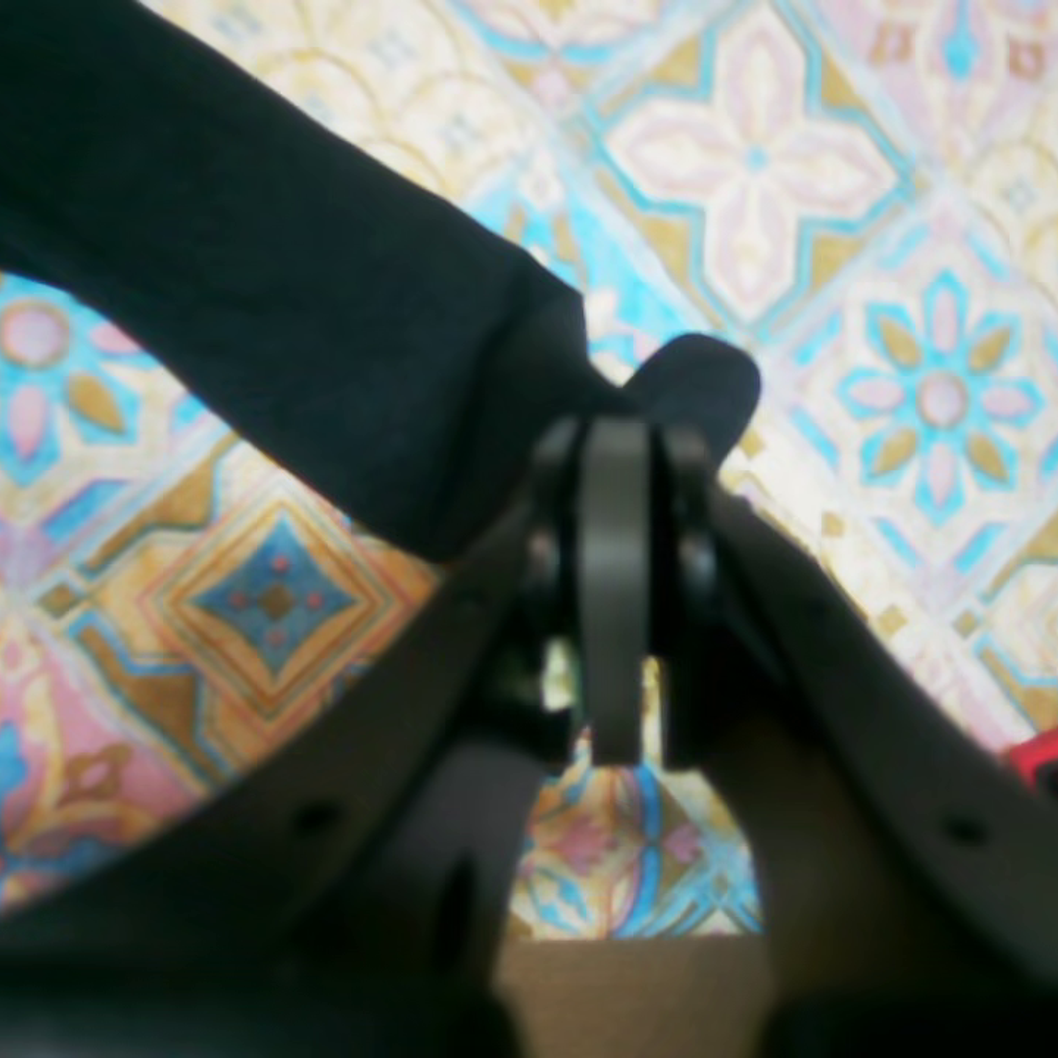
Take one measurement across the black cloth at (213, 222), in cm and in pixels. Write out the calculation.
Actual size ~ 7.3 cm
Opposite edges: (143, 344), (285, 100)
Size in the image = sqrt((285 - 143)**2 + (344 - 100)**2) = 282 px
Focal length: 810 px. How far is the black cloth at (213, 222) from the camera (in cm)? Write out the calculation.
Distance from the camera = focal length * actual size / size in the image = 810 * 7.3 / 282 = 21.0 cm
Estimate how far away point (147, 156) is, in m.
0.200
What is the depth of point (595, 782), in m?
0.222
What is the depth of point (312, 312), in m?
0.195
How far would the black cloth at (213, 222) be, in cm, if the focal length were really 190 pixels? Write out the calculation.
Distance from the camera = focal length * actual size / size in the image = 190 * 7.3 / 282 = 4.9 cm
